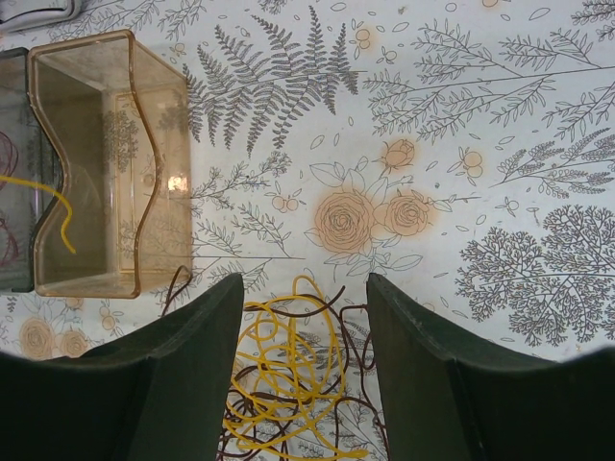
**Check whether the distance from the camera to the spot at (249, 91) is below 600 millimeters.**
yes

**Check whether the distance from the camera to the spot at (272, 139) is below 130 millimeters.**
no

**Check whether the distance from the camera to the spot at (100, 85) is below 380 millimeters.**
yes

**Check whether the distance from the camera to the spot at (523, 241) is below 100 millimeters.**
no

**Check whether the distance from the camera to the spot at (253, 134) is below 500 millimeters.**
yes

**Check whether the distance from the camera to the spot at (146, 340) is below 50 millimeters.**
no

